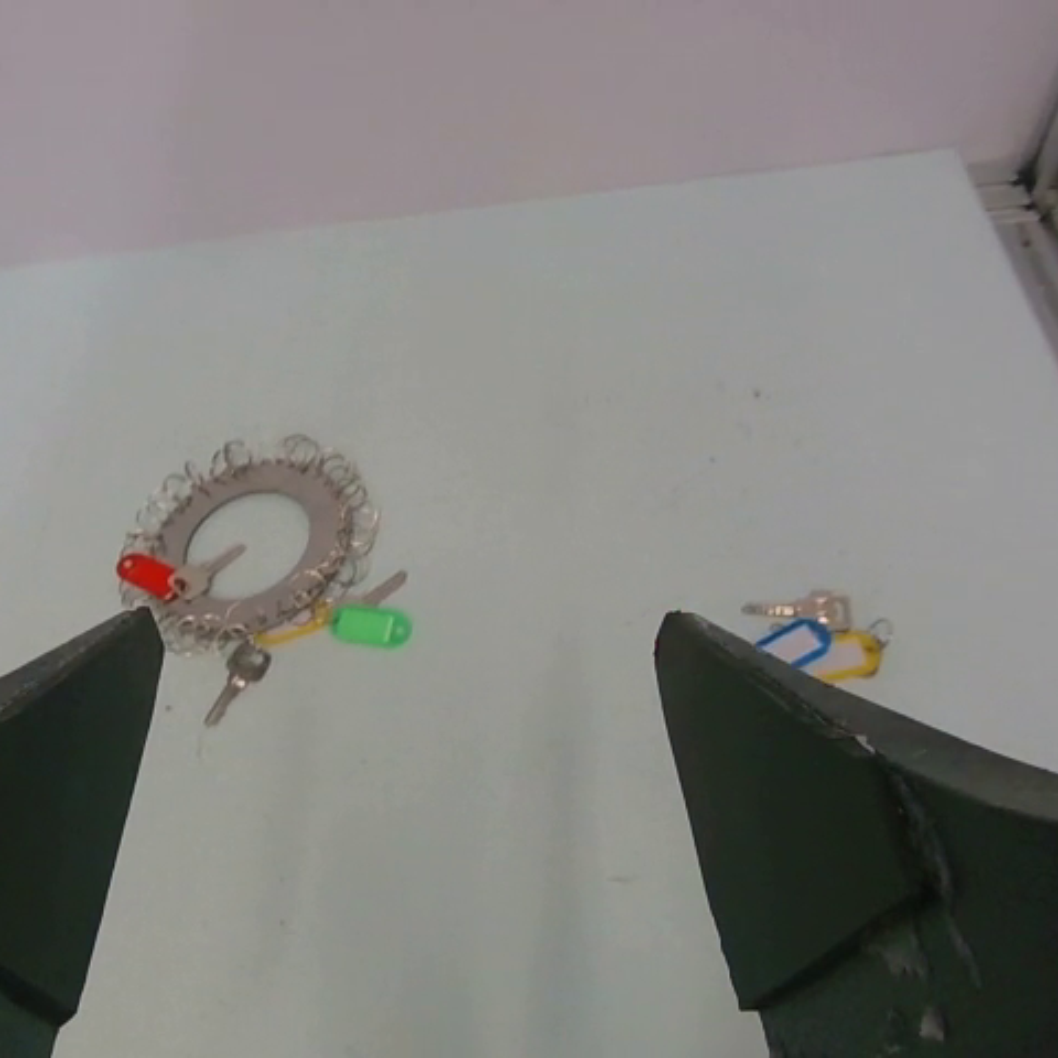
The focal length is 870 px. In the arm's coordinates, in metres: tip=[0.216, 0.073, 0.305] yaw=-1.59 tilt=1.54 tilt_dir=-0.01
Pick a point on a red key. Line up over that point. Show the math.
Red key: at (142, 571)
Spot straight below the gripper: (567, 970)
Gap right in the picture ≈ -0.240 m
Gap up in the picture ≈ 0.235 m
Picture right, in the arm's axes = (cos(yaw), sin(yaw)) = (cos(-1.59), sin(-1.59)) = (-0.019, -1.000)
Picture up, in the arm's axes = (-sin(yaw), cos(yaw)) = (1.000, -0.019)
Move = gap right * picture right + gap up * picture up = -0.240 * (-0.019, -1.000) + 0.235 * (1.000, -0.019) = (0.240, 0.236) m
Target = tip + move = (0.216, 0.073) + (0.240, 0.236) = (0.456, 0.309) m
Length of the move = sqrt(0.240^2 + 0.236^2) = 0.337 m
Lined up to begin with (within 0.02 m)? 0.337 >= 0.02, so no
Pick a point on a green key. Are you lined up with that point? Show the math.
Green key: at (371, 627)
Spot straight below the gripper: (567, 970)
Gap right in the picture ≈ -0.093 m
Gap up in the picture ≈ 0.185 m
Picture right, in the arm's axes = (cos(yaw), sin(yaw)) = (cos(-1.59), sin(-1.59)) = (-0.019, -1.000)
Picture up, in the arm's axes = (-sin(yaw), cos(yaw)) = (1.000, -0.019)
Move = gap right * picture right + gap up * picture up = -0.093 * (-0.019, -1.000) + 0.185 * (1.000, -0.019) = (0.187, 0.089) m
Target = tip + move = (0.216, 0.073) + (0.187, 0.089) = (0.403, 0.162) m
Length of the move = sqrt(0.187^2 + 0.089^2) = 0.207 m
Lined up (within 0.02 m)? 0.207 >= 0.02, so no
